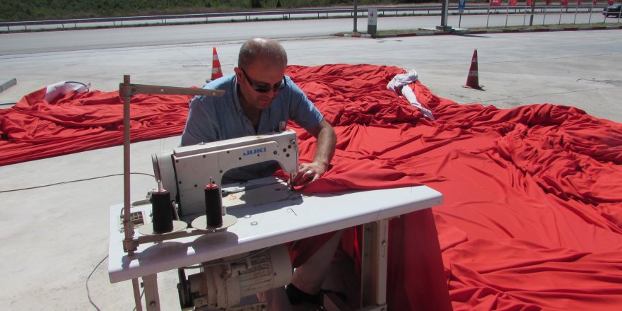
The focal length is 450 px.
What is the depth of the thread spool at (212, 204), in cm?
135.2
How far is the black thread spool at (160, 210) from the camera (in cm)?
130.9
